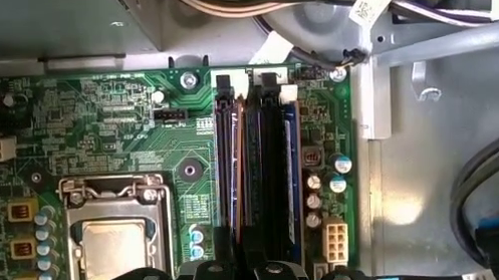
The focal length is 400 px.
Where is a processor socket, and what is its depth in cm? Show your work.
Position in the image: (118, 225)
Edges: (68, 237), (170, 224)
Size in the image = √((170 − 68)² + (237 − 224)²) = 103 px
True size ≈ 4.9 cm
Depth = focal length × true size / size in the image = 400 × 4.9 / 103 = 19.0 cm
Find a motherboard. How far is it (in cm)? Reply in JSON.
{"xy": [34, 188], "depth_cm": 19.2}
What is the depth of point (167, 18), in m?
0.199
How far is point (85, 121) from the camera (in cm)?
19.2
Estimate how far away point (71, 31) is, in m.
0.133
